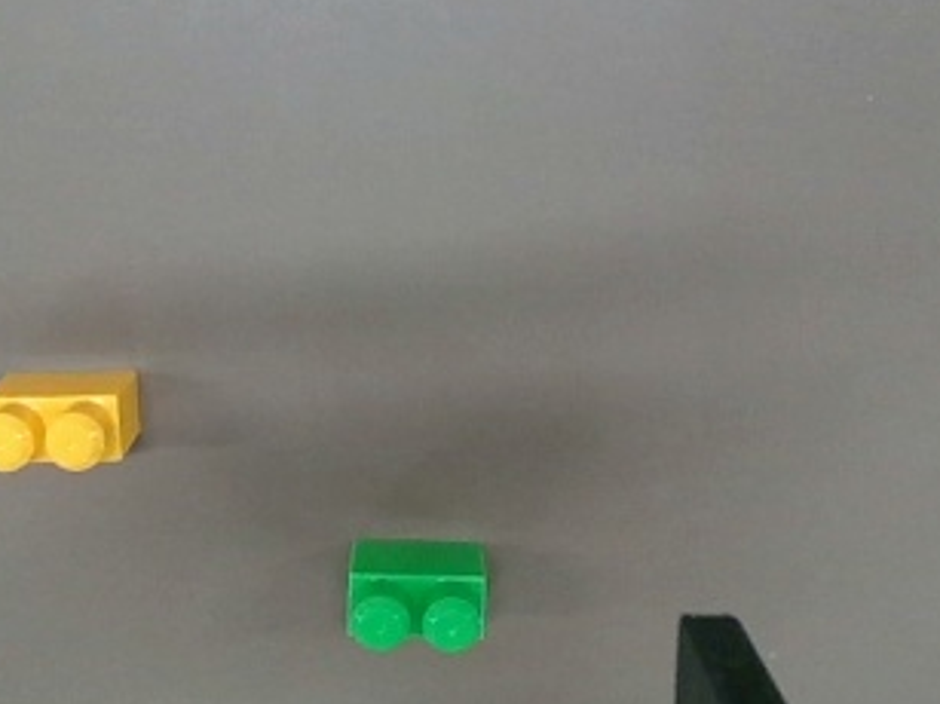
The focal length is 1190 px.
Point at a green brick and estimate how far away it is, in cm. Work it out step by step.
Pixel: (417, 592)
Endpoints: (347, 596), (488, 596)
Span in the image = 488 - 347 = 141 px
True span ≈ 6.3 cm
Depth = focal length · true span / span in the image = 1190 · 6.3 / 141 = 53.2 cm
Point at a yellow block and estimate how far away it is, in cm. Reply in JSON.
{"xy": [59, 420], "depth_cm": 51.4}
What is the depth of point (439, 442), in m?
0.57
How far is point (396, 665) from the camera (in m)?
0.58
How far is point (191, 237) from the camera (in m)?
0.55
